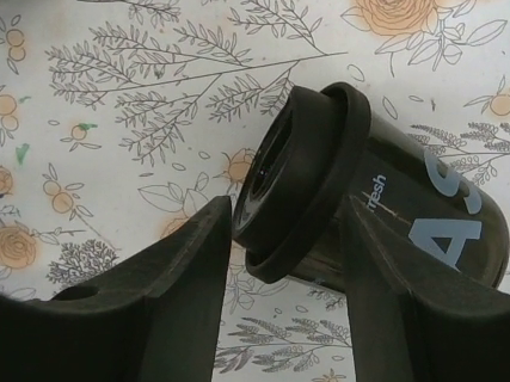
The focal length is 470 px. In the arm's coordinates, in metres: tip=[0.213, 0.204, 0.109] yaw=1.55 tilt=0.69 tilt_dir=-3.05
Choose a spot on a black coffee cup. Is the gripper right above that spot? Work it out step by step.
Black coffee cup: at (327, 149)
Going straight down, the gripper lands at: (289, 195)
Gap right in the picture ~ 0.013 m
Gap up in the picture ~ 0.015 m
Picture right, in the arm's axes = (cos(yaw), sin(yaw)) = (cos(1.55), sin(1.55)) = (0.021, 1.000)
Picture up, in the arm's axes = (-sin(yaw), cos(yaw)) = (-1.000, 0.021)
Move = gap right * picture right + gap up * picture up = 0.013 * (0.021, 1.000) + 0.015 * (-1.000, 0.021) = (-0.015, 0.013) m
Target = tip + move = (0.213, 0.204) + (-0.015, 0.013) = (0.198, 0.217) m
Distance to move = sqrt((-0.015)**2 + 0.013**2) = 0.01985 m
Lined up (within 0.02 m)? 0.01985 < 0.02, so yes
